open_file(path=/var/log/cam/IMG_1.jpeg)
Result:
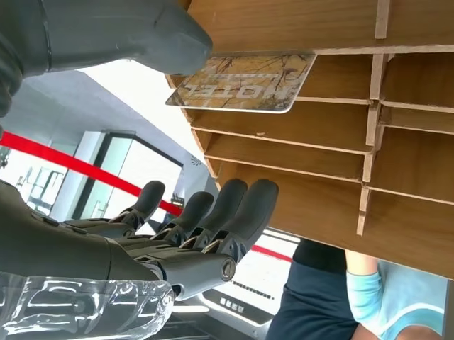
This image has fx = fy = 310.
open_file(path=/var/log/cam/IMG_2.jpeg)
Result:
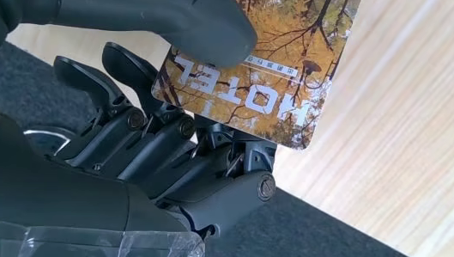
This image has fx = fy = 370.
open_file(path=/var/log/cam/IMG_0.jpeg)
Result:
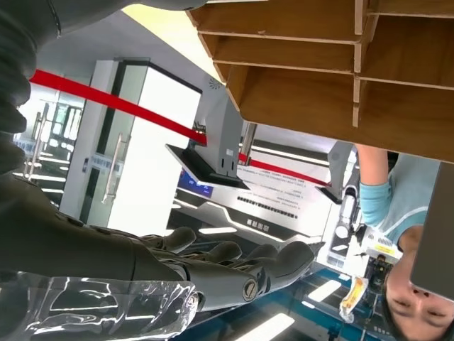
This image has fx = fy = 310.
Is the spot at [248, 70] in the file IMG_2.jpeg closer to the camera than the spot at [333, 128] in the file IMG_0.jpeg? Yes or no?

yes

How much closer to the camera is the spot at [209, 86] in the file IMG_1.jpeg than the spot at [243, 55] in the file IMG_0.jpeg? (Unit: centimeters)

8

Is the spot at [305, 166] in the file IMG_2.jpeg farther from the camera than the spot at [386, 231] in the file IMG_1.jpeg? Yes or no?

yes

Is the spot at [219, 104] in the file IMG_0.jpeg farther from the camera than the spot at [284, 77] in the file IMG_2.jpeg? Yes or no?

yes

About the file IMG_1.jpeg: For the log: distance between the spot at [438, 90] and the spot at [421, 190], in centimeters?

5

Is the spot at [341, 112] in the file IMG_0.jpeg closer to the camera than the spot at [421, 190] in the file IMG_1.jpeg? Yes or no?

no

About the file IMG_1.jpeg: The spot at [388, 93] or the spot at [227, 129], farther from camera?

spot at [227, 129]

